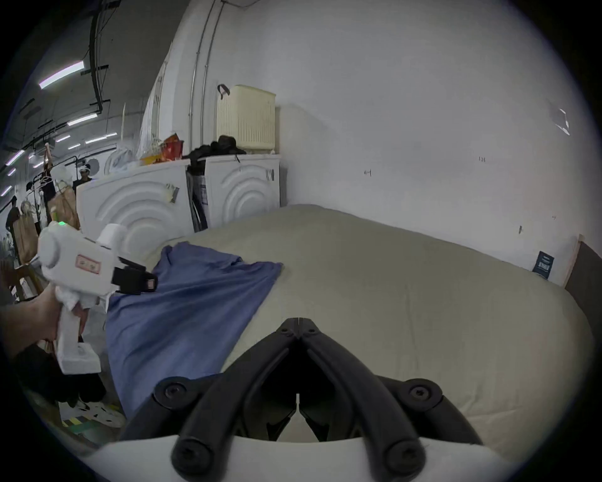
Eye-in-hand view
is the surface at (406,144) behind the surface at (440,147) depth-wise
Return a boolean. True
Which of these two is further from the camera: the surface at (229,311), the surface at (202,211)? The surface at (202,211).
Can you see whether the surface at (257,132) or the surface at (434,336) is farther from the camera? The surface at (257,132).
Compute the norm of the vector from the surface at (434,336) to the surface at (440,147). 0.899 meters.
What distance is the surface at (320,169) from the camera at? 1.144 meters.
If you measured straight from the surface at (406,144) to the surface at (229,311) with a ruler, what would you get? 1.063 meters.
